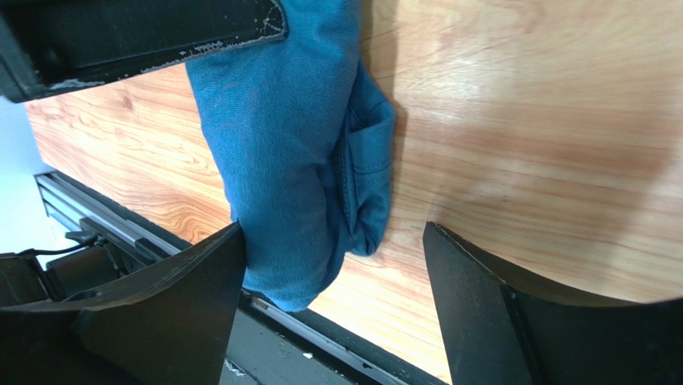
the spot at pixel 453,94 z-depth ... 13.0 cm
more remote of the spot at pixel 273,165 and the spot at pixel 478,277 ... The spot at pixel 273,165
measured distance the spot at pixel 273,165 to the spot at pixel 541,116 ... 9.5 cm
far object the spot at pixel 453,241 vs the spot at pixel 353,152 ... The spot at pixel 353,152
